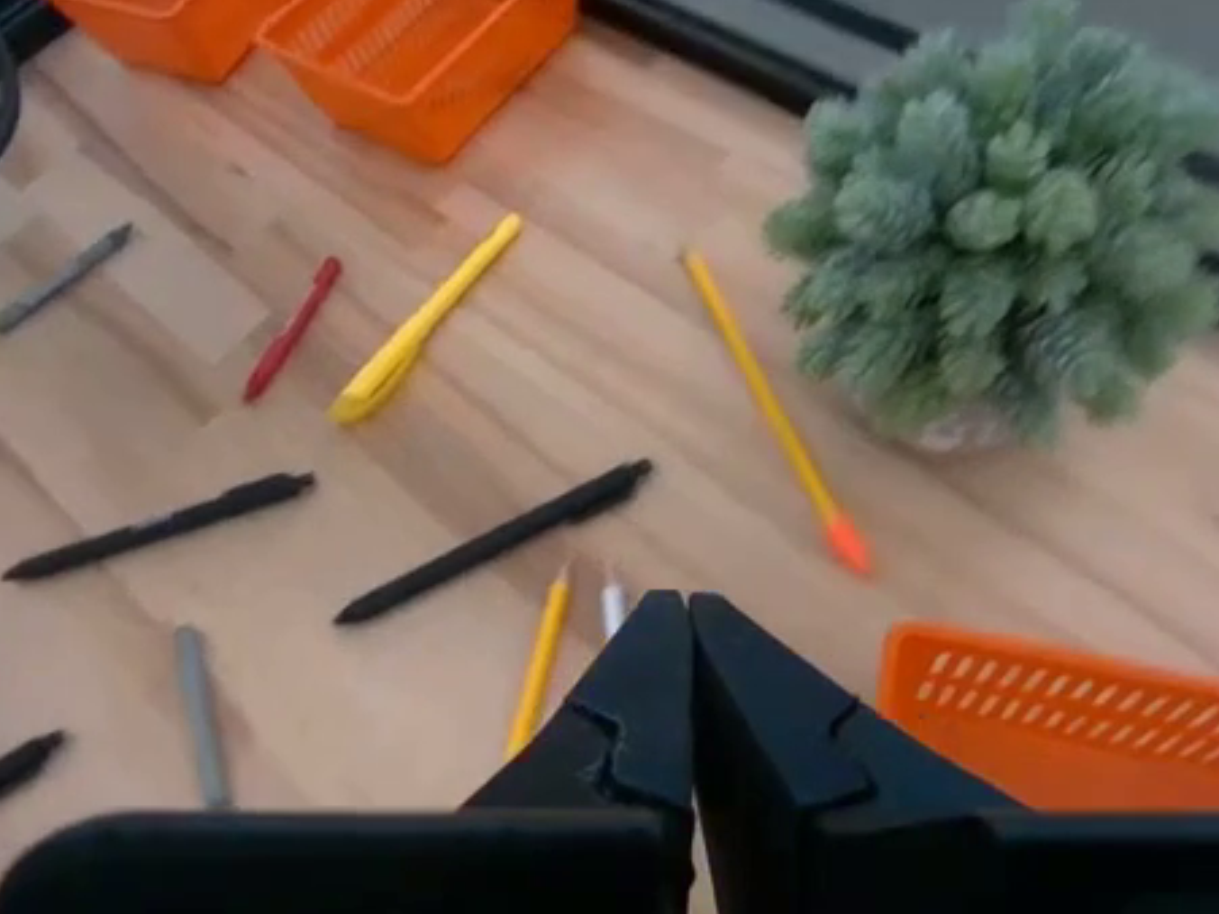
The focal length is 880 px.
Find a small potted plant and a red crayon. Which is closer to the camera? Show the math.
Small potted plant: at (1004, 225), depth ≈ 24.9 cm
Red crayon: at (287, 336), depth ≈ 42.7 cm
Compare the depths: 24.9 < 42.7
Closer: small potted plant
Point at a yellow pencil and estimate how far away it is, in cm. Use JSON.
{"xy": [847, 542], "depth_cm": 34.0}
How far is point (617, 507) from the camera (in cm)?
36.7
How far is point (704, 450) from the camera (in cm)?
37.4
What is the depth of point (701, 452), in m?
0.373
